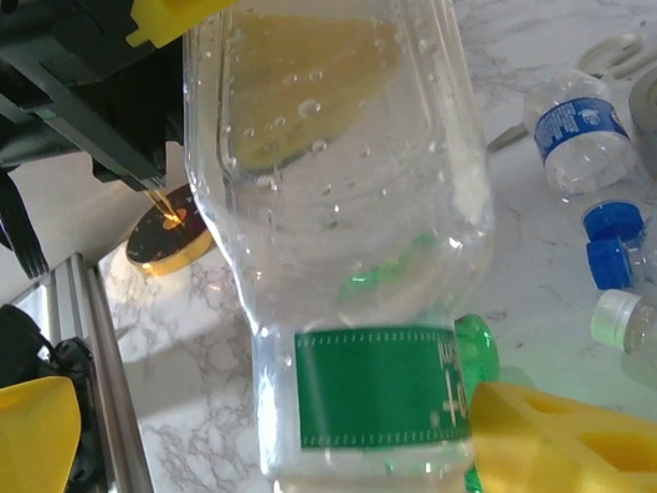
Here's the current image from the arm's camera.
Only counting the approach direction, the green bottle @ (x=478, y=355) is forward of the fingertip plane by 14.8 cm.
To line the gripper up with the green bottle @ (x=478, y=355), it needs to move 11.5 cm right.
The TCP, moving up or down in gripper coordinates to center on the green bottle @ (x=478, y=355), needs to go 11.3 cm down.
